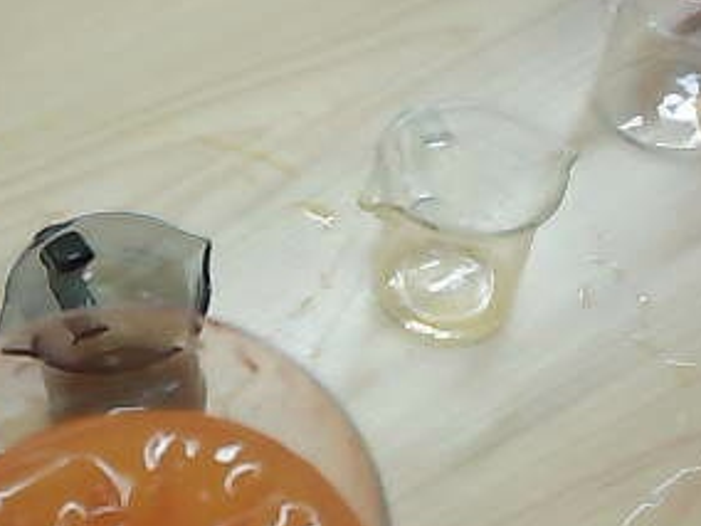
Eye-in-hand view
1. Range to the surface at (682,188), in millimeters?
The camera is 442 mm from the surface at (682,188).
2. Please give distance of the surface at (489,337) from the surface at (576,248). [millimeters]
Straight line: 55 mm.
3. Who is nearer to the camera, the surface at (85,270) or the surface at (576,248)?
Looks like the surface at (85,270).
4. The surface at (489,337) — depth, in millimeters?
391 mm or so.
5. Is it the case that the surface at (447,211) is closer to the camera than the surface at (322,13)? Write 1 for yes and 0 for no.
1
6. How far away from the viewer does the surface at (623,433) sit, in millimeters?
That's 370 mm.
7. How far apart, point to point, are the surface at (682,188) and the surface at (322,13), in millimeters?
Roughly 169 mm.
